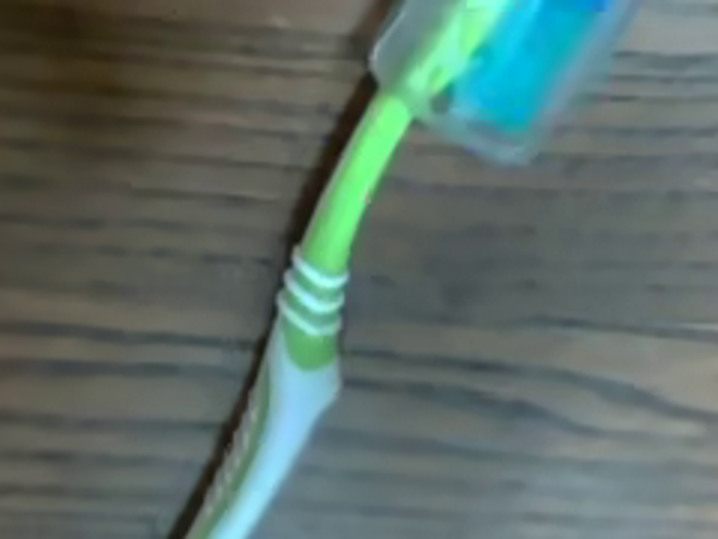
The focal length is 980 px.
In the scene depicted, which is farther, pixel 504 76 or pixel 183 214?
pixel 183 214

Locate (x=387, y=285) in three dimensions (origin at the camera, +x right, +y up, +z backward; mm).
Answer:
(4, -2, -140)

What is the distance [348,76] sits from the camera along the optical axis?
0.423 ft

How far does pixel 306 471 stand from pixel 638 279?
5.9 centimetres

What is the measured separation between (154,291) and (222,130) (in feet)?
0.086

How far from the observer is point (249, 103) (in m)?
0.130

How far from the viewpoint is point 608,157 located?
13.2 cm

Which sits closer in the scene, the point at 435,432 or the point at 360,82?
the point at 360,82

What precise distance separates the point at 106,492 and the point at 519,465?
65 millimetres

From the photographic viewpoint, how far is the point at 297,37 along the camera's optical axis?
0.127 m

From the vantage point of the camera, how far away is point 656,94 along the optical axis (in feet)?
0.422

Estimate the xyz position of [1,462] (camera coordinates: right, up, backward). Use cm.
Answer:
(-5.4, -3.0, -15.3)

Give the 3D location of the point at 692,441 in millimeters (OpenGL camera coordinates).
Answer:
(53, -27, -150)

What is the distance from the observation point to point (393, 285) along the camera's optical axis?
0.460 feet

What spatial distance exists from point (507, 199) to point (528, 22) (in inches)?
1.31

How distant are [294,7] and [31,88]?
3.6 cm

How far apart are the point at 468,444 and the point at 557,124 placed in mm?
52

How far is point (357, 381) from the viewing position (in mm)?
146

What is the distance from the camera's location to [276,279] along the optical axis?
0.140 m

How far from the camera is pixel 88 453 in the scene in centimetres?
15.2
